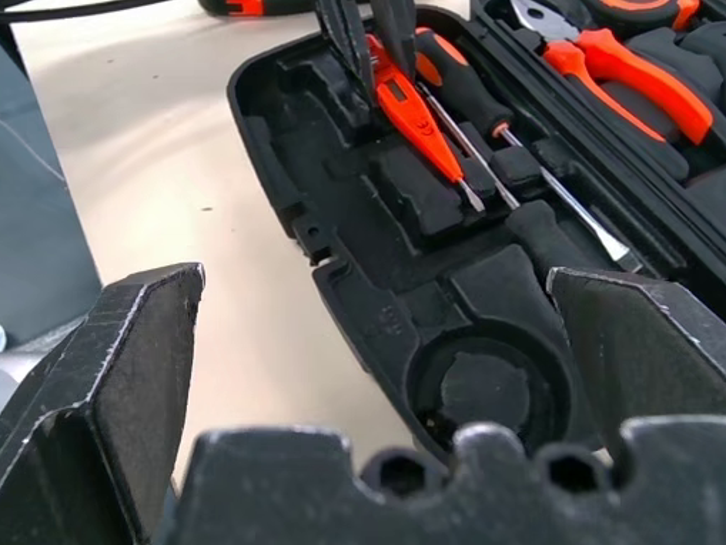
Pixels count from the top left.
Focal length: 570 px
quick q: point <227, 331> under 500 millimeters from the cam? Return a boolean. True
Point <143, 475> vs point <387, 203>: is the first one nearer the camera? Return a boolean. True
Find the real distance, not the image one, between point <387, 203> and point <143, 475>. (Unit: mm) 208 millimeters.
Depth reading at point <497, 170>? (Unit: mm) 262 millimeters.
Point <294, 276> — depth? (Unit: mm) 256 millimeters.
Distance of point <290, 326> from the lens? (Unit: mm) 242 millimeters.
